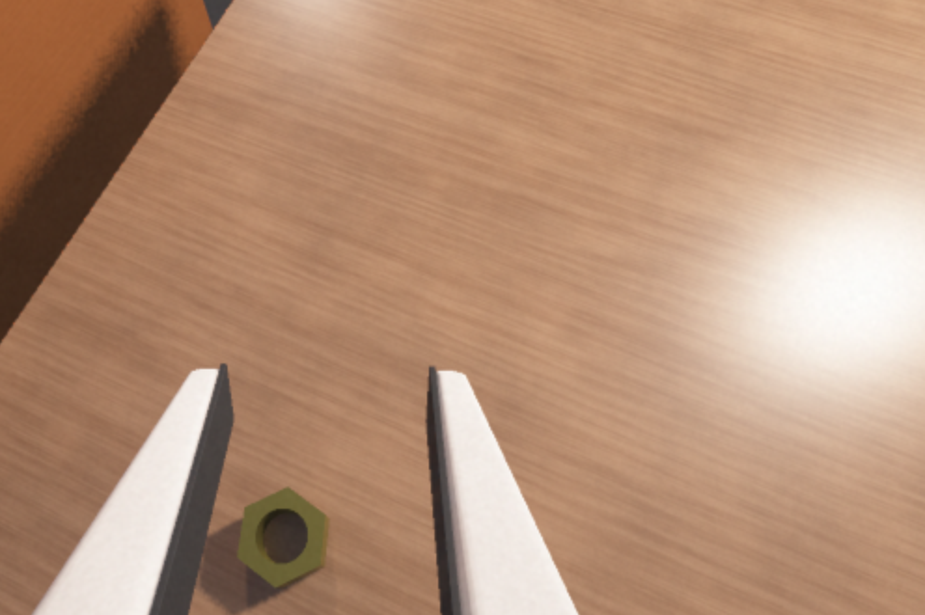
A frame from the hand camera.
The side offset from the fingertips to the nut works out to 4.7 cm left.
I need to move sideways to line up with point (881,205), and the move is 29.0 cm right.
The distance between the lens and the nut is 33.7 cm.
